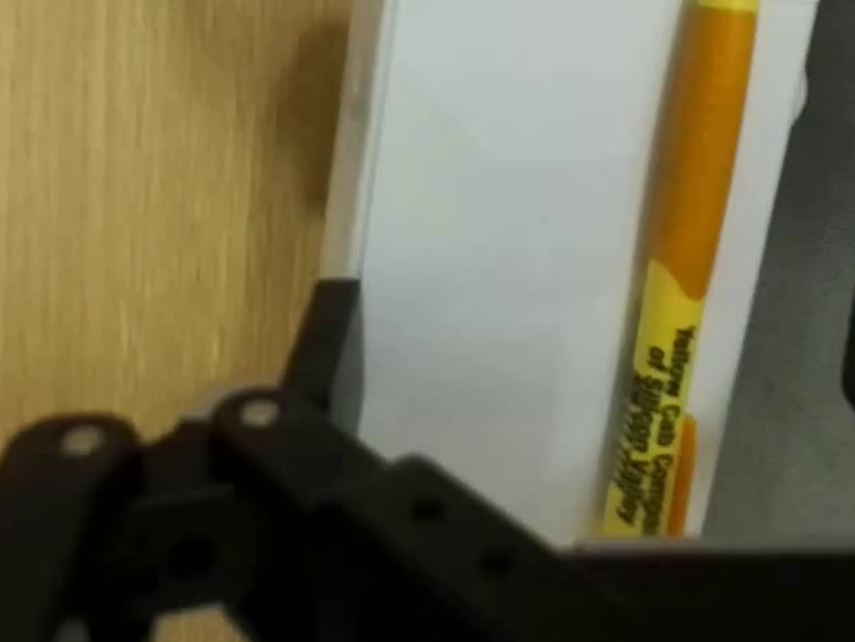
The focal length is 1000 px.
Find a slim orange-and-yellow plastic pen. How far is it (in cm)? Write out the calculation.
Pixel: (703, 155)
Opposite edges: (649, 214), (722, 226)
Apparent span = sqrt((722 - 649)**2 + (226 - 214)**2) = 74 px
Actual span ~ 1.1 cm
Distance from the camera = focal length * actual span / apparent span = 1000 * 1.1 / 74 = 14.9 cm
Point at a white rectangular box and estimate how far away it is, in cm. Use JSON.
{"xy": [509, 136], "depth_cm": 15.0}
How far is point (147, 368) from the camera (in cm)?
24.0
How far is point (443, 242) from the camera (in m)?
0.151
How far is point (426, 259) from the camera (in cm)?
15.1
